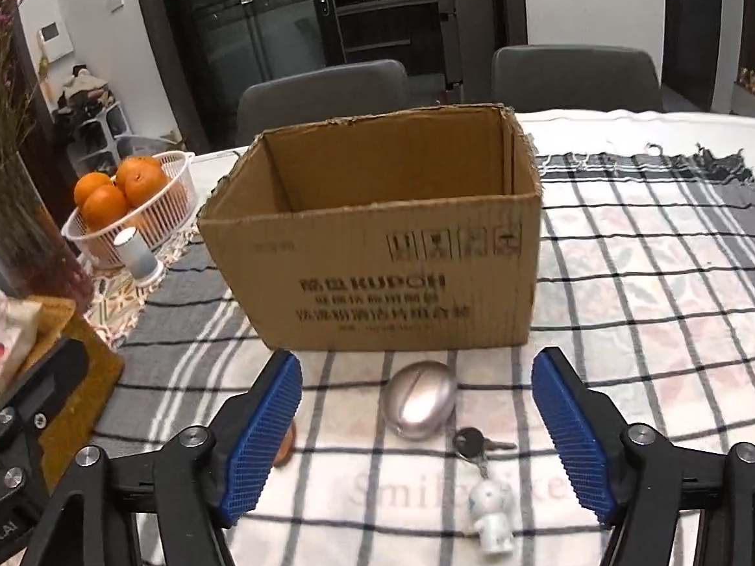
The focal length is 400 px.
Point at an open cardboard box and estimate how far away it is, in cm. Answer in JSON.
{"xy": [383, 252], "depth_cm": 25.1}
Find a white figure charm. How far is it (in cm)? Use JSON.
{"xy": [487, 492], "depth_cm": 20.5}
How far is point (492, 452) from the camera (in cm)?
24.9
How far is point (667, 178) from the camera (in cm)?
47.4
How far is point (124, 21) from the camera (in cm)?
122.1
